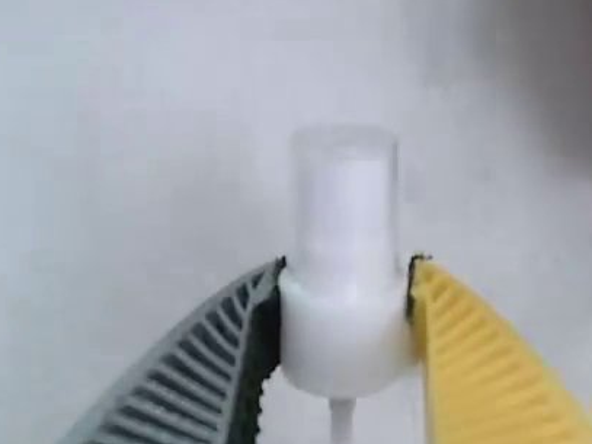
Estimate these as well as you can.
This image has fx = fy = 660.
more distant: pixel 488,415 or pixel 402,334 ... pixel 402,334
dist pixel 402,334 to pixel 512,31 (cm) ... 14.6
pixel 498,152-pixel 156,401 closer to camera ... pixel 156,401
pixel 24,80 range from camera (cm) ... 30.8
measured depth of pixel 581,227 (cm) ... 21.1
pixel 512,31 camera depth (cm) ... 22.3
